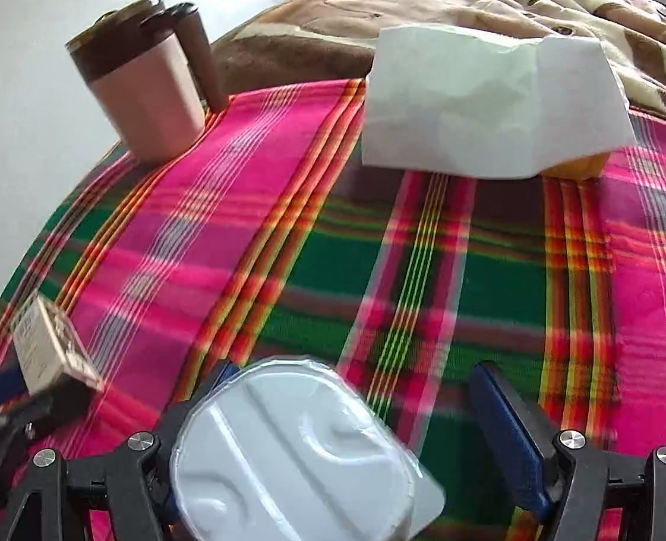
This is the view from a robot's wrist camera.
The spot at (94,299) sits 191 mm from the camera.
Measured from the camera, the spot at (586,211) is 149 mm away.
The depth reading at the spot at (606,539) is 70 mm.
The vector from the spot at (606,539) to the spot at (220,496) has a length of 122 mm.
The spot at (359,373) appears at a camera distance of 132 mm.
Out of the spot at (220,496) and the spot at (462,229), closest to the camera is the spot at (220,496).
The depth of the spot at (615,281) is 125 mm.
